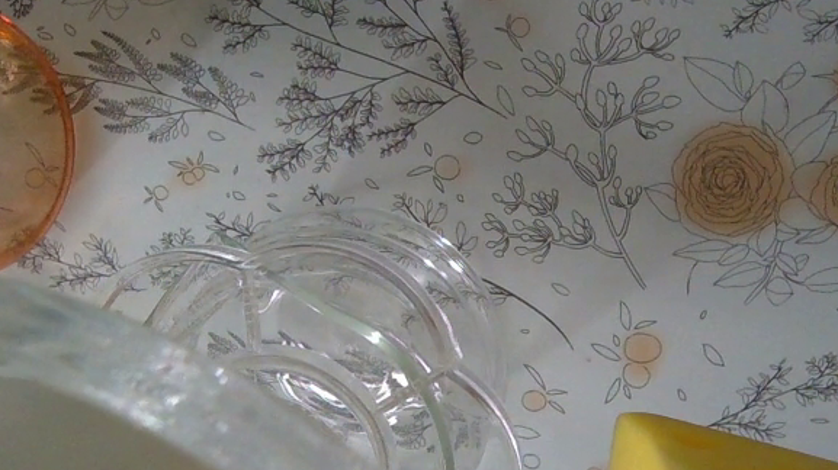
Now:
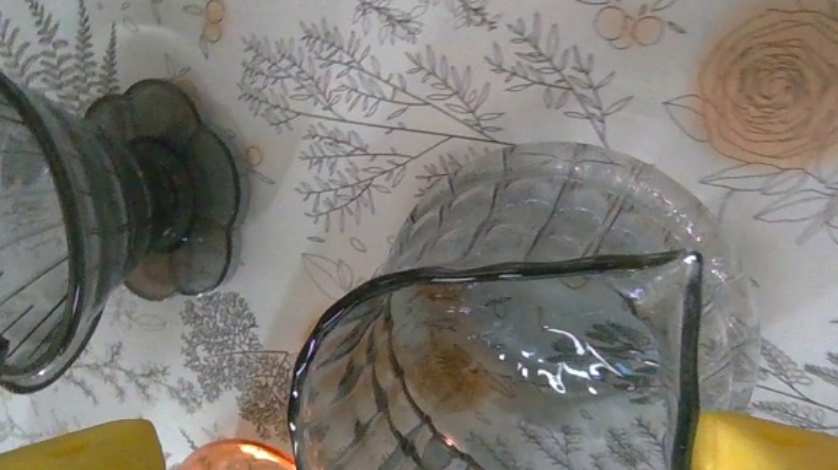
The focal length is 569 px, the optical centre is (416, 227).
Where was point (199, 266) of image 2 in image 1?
out of view
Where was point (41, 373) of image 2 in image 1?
out of view
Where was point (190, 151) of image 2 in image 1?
out of view
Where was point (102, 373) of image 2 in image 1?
out of view
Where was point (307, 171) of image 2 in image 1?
out of view
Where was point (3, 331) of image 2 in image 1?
out of view
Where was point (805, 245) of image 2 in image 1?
out of view
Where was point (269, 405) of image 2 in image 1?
out of view
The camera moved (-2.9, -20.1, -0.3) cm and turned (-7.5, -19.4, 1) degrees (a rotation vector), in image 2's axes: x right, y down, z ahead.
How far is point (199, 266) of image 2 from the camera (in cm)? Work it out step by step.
In image 1: out of view, so can't triangulate
Estimated depth ≈ 23.7 cm
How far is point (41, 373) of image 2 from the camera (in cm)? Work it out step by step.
In image 1: out of view, so can't triangulate
Estimated depth ≈ 18.0 cm
